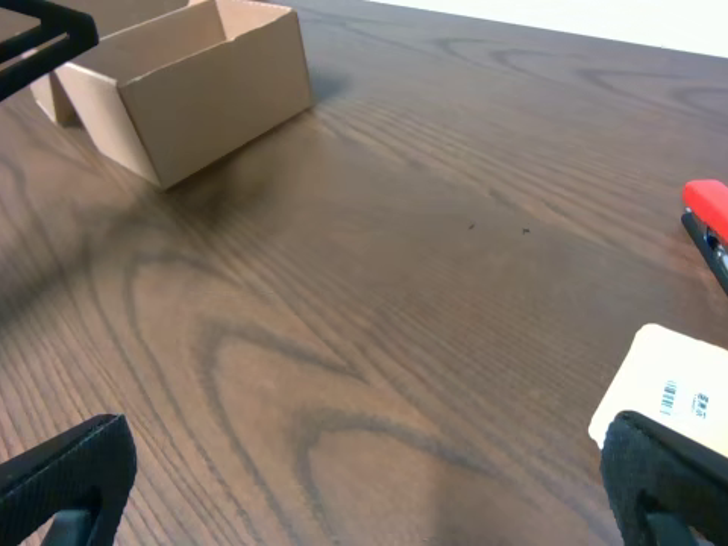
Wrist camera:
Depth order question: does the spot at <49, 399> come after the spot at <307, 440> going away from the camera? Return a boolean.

True

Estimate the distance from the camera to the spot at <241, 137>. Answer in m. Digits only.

0.482

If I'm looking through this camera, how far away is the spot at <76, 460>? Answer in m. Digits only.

0.079

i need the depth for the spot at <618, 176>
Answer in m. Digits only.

0.383

